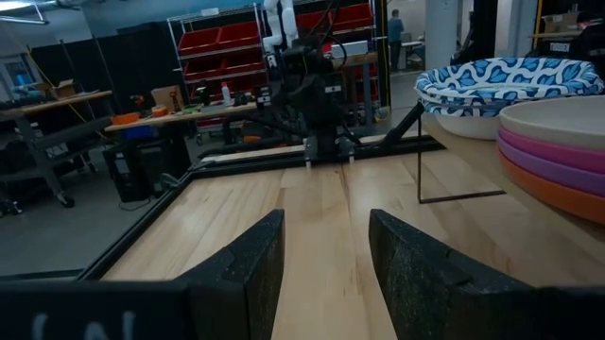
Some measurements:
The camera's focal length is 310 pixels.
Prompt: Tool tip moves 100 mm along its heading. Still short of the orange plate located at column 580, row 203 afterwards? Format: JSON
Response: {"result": false}

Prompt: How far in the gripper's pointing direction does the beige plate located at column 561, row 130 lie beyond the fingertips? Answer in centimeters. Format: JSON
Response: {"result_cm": 7.1}

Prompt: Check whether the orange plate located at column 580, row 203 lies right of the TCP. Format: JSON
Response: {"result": true}

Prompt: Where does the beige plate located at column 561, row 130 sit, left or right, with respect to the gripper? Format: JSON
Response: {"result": "right"}

